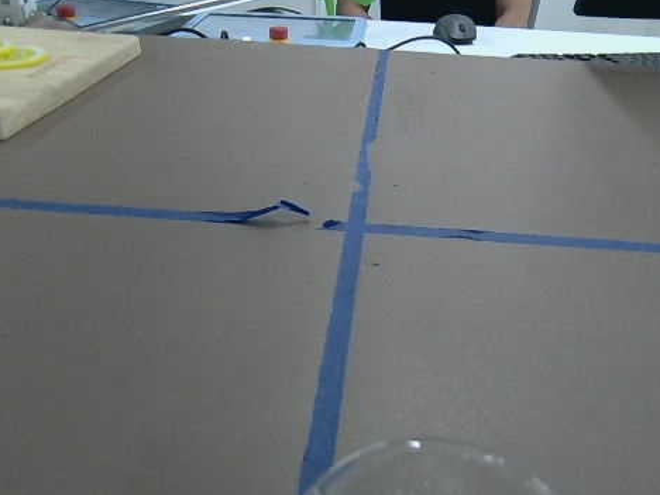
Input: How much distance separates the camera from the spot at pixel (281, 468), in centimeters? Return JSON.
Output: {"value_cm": 20.9}
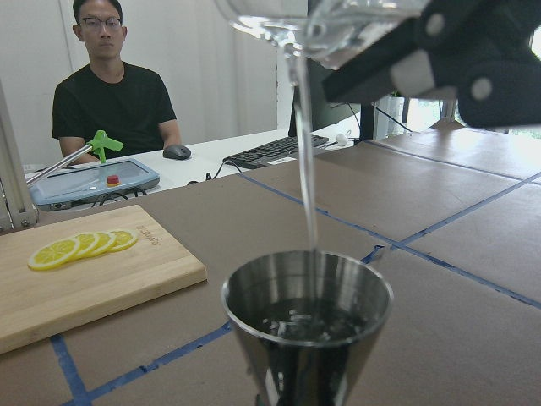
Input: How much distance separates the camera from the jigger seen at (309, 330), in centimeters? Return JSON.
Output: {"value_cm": 12.8}
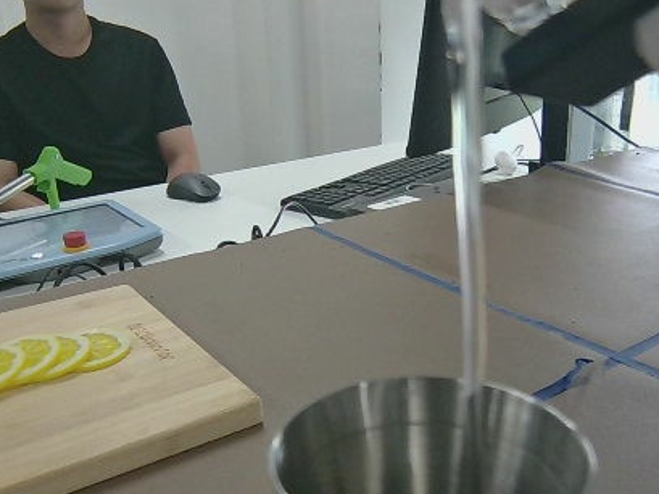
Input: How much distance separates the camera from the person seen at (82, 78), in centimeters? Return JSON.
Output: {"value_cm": 169.7}
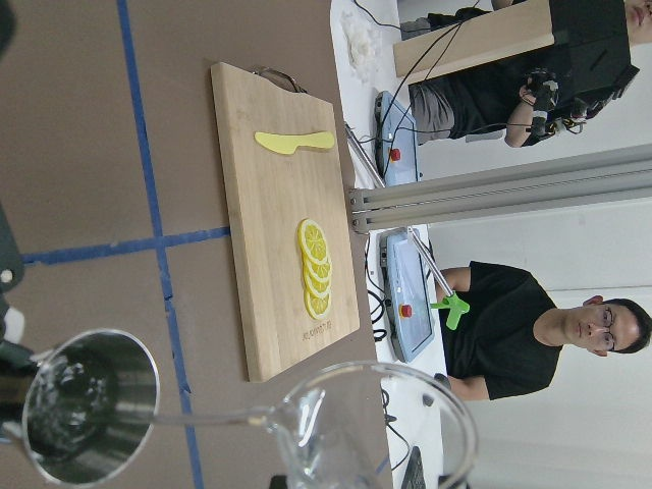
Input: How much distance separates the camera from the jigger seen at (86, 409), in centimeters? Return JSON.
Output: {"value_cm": 16.8}
